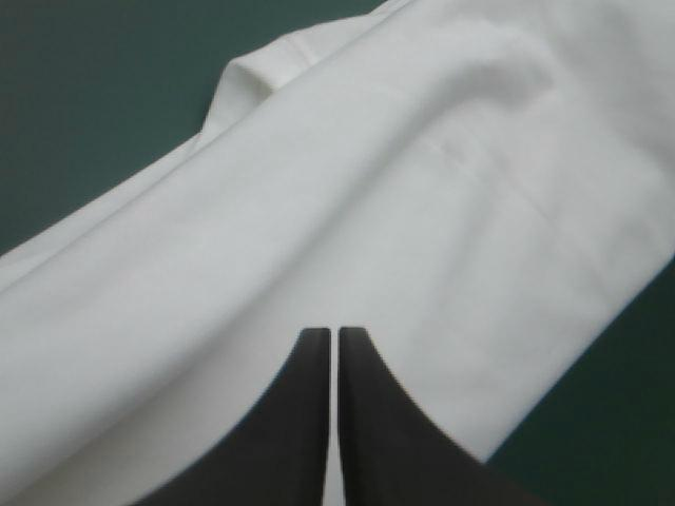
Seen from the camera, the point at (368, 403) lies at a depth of 84mm.
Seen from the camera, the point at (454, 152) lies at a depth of 234mm.
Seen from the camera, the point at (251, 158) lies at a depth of 194mm.
